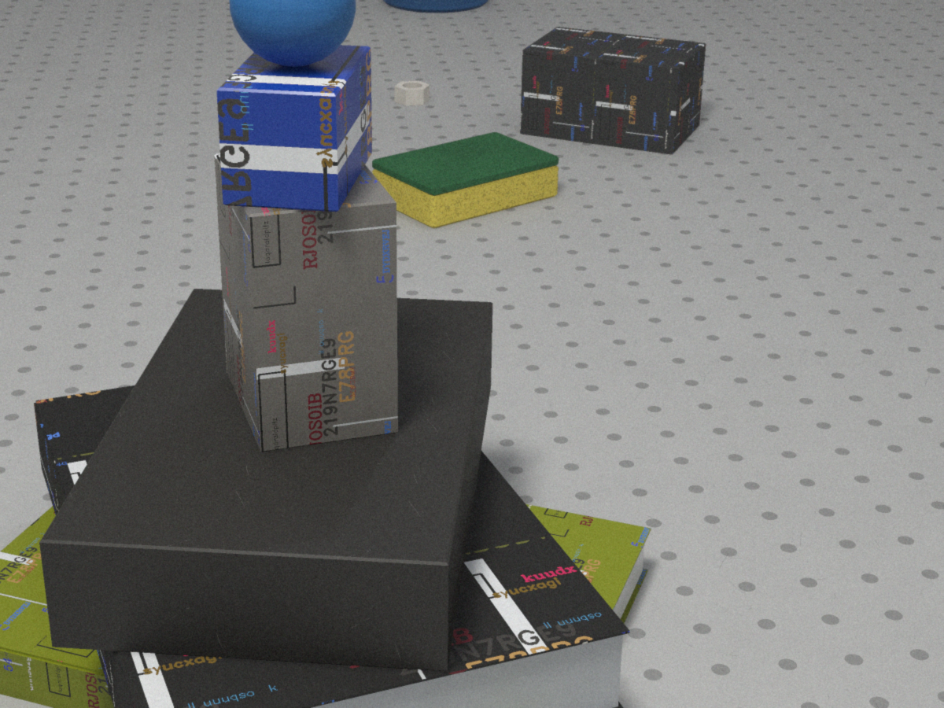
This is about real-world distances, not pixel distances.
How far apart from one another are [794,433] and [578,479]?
0.402 feet

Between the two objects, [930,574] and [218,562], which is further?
[930,574]

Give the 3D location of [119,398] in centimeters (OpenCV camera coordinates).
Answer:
(-15.6, 2.0, 69.5)

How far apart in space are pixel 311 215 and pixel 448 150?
22.72 inches

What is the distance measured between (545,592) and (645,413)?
0.26 meters

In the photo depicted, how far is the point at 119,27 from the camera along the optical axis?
1517 mm

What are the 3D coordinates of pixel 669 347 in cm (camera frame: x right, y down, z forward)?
(11.1, -0.4, 88.3)

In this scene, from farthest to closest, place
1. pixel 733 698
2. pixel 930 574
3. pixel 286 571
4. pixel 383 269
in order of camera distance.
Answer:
pixel 930 574 > pixel 733 698 > pixel 383 269 > pixel 286 571

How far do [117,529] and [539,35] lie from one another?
107.5 cm

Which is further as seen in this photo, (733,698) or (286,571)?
(733,698)

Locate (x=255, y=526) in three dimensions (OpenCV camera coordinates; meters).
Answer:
(-0.072, 0.057, 0.520)

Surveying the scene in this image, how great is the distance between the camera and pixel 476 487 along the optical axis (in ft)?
2.07

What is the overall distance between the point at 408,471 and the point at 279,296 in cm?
7.7

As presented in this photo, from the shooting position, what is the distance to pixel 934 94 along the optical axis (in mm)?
1352

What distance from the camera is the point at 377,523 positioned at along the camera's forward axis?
52.3 centimetres

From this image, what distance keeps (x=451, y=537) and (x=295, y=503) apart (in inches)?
2.24

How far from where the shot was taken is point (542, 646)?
53.5 cm

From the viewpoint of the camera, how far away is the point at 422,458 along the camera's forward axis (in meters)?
0.56

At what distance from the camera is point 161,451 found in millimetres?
565

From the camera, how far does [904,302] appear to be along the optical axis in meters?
0.94

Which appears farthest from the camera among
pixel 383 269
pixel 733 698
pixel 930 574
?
pixel 930 574

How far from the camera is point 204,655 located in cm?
52.5

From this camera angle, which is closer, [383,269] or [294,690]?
[294,690]
